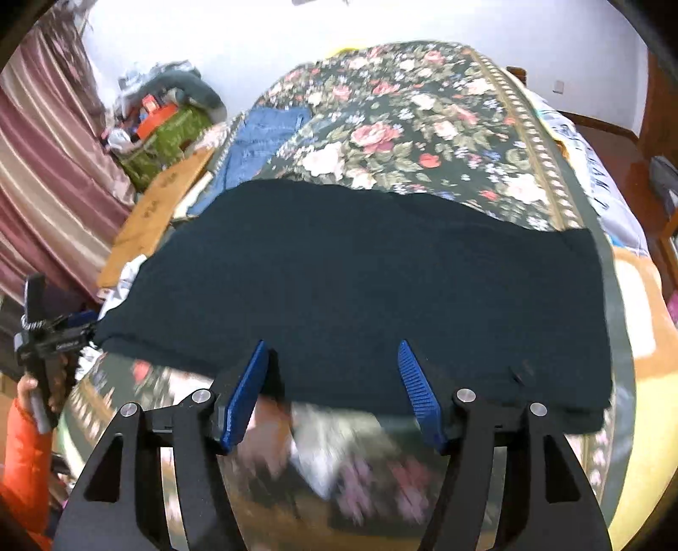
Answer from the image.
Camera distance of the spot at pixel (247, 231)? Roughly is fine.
About 21 cm.
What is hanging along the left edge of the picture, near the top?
It is a shiny curtain with pinkish and beige stripes.
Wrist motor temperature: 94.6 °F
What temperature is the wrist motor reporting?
The wrist motor is reporting 94.6 °F.
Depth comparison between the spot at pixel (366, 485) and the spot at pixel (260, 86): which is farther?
The spot at pixel (260, 86).
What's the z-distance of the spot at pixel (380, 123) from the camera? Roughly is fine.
About 30 cm.
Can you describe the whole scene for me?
A large piece of black fabric is spread over a dark green floral cover, with blue denim and a wooden board beyond it. Black gripper fingers with blue pads reach in from the bottom, and a person in an orange sleeve holds another black device at the left. A striped curtain, a pile of assorted items and a white wall are in the background.
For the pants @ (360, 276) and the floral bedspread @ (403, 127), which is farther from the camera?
The floral bedspread.
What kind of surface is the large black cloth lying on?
A floral-patterned cover, apparently on a bed.
